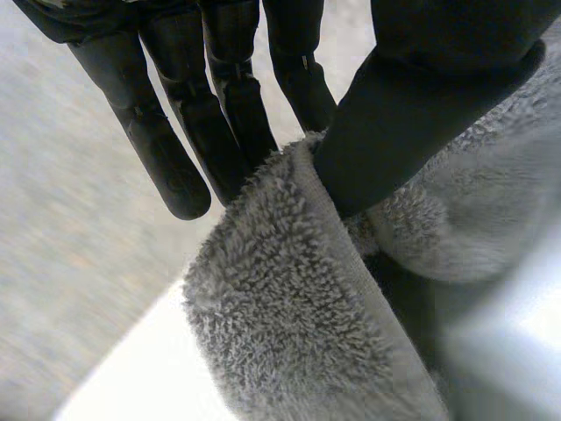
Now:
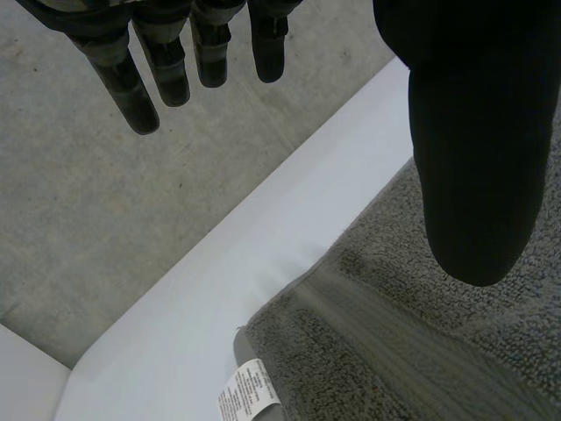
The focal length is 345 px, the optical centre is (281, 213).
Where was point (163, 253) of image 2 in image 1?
[133, 304]
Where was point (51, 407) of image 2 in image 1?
out of view
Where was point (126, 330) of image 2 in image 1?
[97, 391]
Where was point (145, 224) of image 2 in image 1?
[113, 277]
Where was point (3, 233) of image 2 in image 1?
out of view
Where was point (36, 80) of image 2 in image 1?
out of view
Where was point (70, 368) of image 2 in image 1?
out of view
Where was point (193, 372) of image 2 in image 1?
out of view
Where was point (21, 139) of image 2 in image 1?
out of view
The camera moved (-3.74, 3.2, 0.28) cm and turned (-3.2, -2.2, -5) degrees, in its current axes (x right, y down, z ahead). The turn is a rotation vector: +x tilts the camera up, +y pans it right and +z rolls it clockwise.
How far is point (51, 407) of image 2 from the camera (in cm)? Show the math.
In image 1: out of view, so can't triangulate
Depth: about 48.7 cm
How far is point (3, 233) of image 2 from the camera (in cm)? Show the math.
In image 1: out of view, so can't triangulate
Depth: about 53.9 cm
